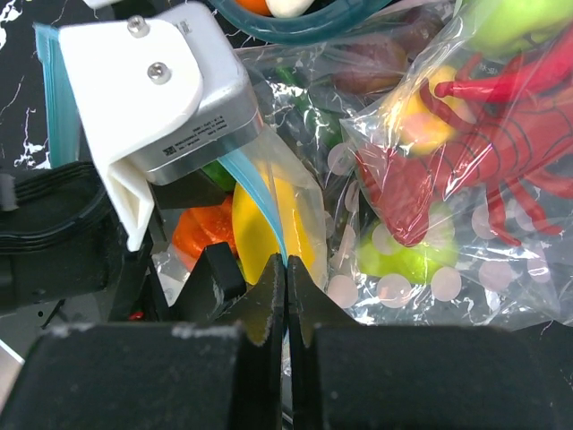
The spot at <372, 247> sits 27.9 centimeters from the camera.
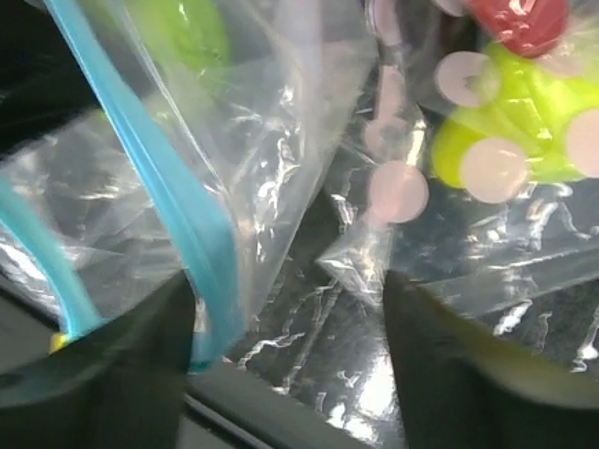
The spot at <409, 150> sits 23.3 centimeters from the camera.
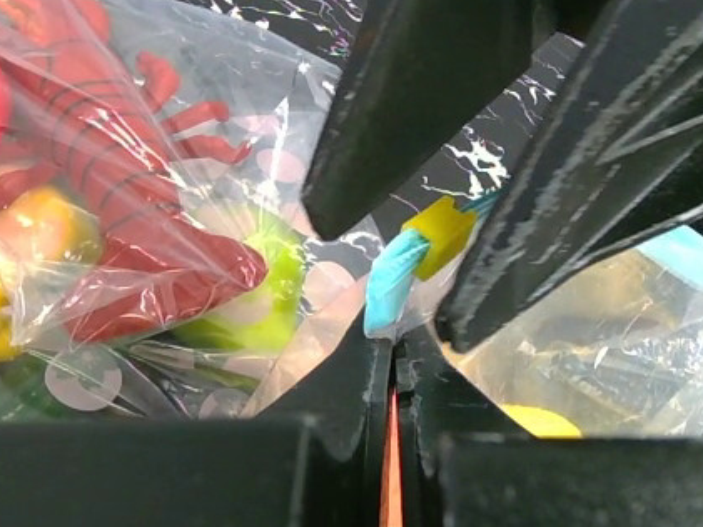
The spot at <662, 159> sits 11.2 centimeters from the camera.
